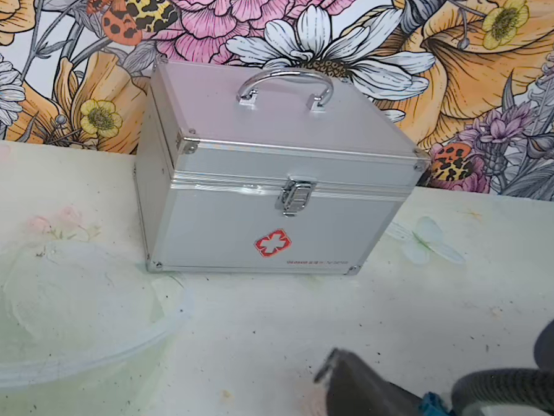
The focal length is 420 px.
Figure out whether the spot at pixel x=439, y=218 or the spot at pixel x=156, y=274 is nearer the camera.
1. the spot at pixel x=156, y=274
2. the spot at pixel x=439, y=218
1

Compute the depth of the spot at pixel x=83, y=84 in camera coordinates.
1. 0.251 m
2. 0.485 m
2

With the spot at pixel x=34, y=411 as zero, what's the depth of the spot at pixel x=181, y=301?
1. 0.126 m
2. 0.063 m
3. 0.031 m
1

